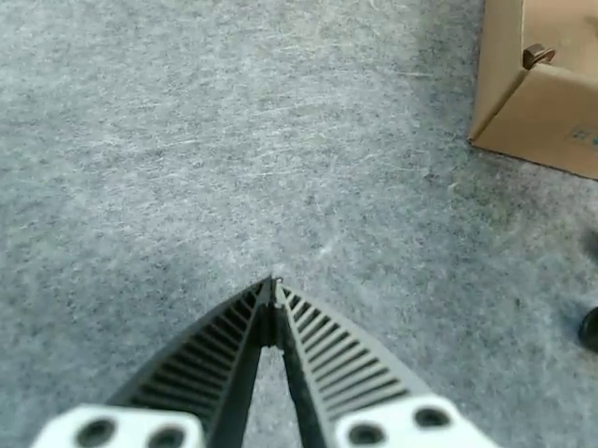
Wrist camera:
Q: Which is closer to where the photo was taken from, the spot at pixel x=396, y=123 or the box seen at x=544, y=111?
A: box seen at x=544, y=111
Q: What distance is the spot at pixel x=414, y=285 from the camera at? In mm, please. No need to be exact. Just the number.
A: 178
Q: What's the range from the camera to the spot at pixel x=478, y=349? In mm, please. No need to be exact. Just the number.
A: 169
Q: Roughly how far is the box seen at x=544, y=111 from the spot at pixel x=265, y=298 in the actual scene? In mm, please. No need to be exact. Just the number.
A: 145
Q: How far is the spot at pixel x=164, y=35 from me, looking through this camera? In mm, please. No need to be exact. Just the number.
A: 224
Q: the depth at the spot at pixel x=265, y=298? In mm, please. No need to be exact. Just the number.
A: 122
